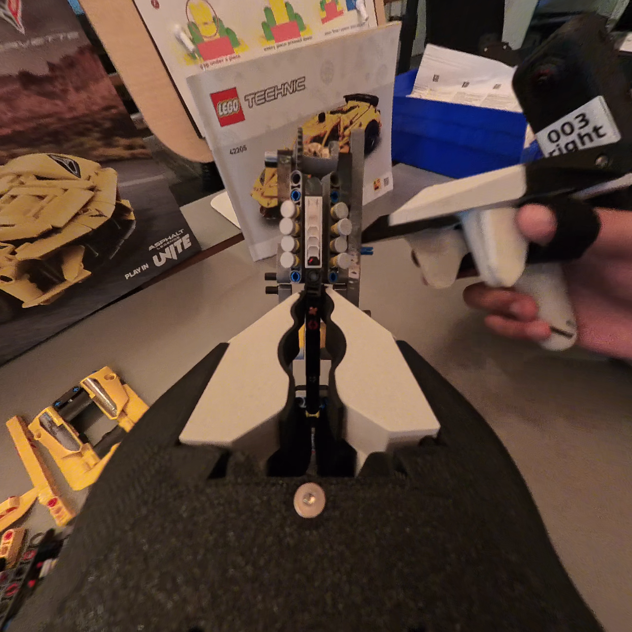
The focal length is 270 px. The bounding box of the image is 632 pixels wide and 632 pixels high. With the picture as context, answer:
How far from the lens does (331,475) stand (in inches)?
7.15

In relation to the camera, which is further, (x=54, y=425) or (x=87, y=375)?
(x=87, y=375)

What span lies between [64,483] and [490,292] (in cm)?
35.5

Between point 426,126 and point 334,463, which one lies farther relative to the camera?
point 426,126

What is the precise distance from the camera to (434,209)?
0.436 ft

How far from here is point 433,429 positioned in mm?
67

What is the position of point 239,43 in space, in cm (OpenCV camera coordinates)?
(-8.0, -28.5, 27.7)

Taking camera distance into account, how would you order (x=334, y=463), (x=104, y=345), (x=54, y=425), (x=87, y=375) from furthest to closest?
(x=104, y=345), (x=87, y=375), (x=54, y=425), (x=334, y=463)

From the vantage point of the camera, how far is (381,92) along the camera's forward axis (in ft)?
1.14

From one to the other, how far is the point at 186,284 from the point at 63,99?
0.19 m

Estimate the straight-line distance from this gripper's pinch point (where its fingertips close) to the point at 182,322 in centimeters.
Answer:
22.0

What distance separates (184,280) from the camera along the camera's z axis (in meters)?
0.35

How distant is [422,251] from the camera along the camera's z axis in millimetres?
184

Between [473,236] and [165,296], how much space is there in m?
0.34

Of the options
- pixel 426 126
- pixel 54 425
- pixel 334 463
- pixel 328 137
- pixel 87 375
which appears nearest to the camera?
pixel 334 463

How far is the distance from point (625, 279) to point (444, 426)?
0.17 m

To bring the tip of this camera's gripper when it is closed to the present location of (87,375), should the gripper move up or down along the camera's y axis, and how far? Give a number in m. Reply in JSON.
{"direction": "down", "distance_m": 0.076}

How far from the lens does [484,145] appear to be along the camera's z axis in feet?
1.26

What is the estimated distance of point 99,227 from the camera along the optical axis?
0.29 meters

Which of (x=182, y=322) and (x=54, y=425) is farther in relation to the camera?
(x=182, y=322)

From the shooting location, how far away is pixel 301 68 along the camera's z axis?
10.58 inches

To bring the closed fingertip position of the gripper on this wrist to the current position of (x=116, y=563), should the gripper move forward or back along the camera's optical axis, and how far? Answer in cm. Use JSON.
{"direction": "back", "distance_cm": 11.0}

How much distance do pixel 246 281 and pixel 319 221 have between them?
0.772ft

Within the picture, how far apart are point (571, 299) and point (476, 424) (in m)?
0.17

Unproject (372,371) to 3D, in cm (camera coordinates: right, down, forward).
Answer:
(1.8, 1.7, 8.3)

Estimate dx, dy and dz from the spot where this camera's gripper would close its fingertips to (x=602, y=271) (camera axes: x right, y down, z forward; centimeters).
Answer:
(16.8, -1.2, 0.3)

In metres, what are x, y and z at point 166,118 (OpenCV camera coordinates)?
(-0.150, -0.198, 0.267)
